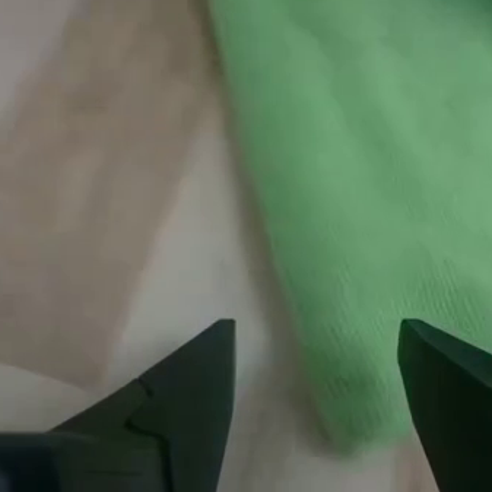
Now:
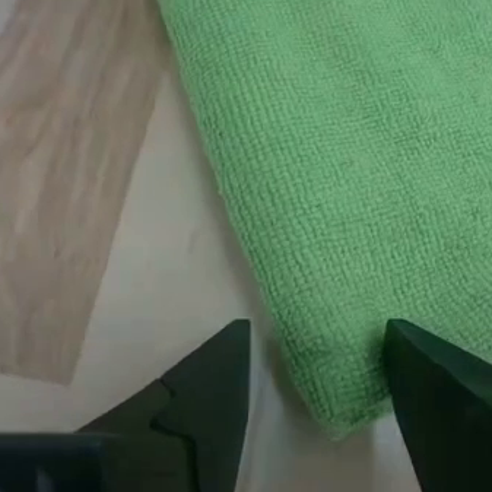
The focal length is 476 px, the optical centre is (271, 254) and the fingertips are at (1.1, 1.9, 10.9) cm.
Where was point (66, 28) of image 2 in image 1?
[126, 34]
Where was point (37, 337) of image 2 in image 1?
[67, 336]
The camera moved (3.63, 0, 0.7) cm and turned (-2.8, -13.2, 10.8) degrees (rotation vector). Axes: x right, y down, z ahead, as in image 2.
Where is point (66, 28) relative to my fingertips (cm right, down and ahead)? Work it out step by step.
Same point in image 1: (126, 34)
Lens distortion: small
With the camera's turn undone = (126, 34) rotated by (2.8, 13.2, -10.8) degrees = (198, 38)
Parallax in x = 198 - 66 = 132 px
Pixels from centre = 198 - 271 = -73 px
Depth = (focal length · move right - pixels from centre · move ahead) / parallax = (476 · 3.63 - (-73) · 0.7) / 132 = (1727.88 - (-51.1)) / 132 = 1778.98 / 132 = 13.5 cm
Right of the camera = (x - centre x) · depth / focal length = (66 - 271) · 13.5 / 476 = -5.8 cm
Down from the camera = (y - centre y) · depth / focal length = (28 - 254) · 13.5 / 476 = -6.4 cm
Offset = (right, down, depth) - fingertips = (-5.8, -6.4, 13.5) - (1.1, 1.9, 10.9) = (-6.9, -8.3, 2.6) cm
Between the fingers? no
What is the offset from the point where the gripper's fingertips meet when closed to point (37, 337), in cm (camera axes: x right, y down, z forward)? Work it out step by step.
Same point in image 1: (67, 336)
Lens distortion: small
With the camera's turn undone = (67, 336) rotated by (2.8, 13.2, -10.8) degrees = (203, 332)
Parallax in x = 203 - 37 = 166 px
Pixels from centre = 203 - 271 = -68 px
Depth = (focal length · move right - pixels from centre · move ahead) / parallax = (476 · 3.63 - (-68) · 0.7) / 166 = (1727.88 - (-47.6)) / 166 = 1775.48 / 166 = 10.7 cm
Right of the camera = (x - centre x) · depth / focal length = (37 - 271) · 10.7 / 476 = -5.3 cm
Down from the camera = (y - centre y) · depth / focal length = (337 - 254) · 10.7 / 476 = 1.9 cm
Offset = (right, down, depth) - fingertips = (-5.3, 1.9, 10.7) - (1.1, 1.9, 10.9) = (-6.4, 0.0, -0.2) cm
Between the fingers? no
